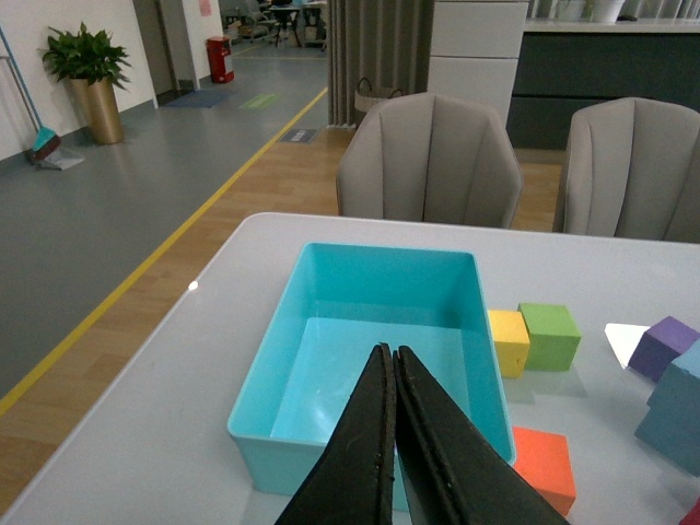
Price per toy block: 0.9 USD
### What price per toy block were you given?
The price given is 0.9 USD per toy block.

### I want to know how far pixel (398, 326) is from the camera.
63.0 cm

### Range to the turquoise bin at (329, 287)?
66.2 cm

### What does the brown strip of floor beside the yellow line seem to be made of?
Wood or wood-look planks

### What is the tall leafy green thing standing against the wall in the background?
A potted plant

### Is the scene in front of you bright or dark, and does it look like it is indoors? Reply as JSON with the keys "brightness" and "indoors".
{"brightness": "bright", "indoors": true}

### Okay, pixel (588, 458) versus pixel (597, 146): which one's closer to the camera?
Pixel (588, 458)

